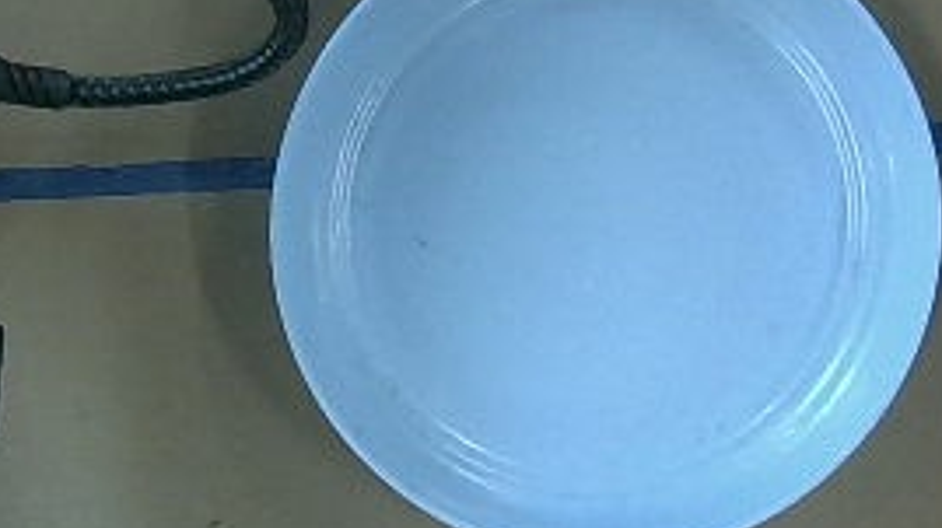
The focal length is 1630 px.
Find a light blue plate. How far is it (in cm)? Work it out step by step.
Pixel: (614, 204)
Opposite edges: (274, 225), (940, 225)
Size in pixels = 940 - 274 = 666 px
Actual size ~ 19.9 cm
Depth = focal length * actual size / size in pixels = 1630 * 19.9 / 666 = 48.7 cm
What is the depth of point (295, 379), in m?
0.507
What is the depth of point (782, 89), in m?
0.495
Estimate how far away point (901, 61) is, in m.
0.503
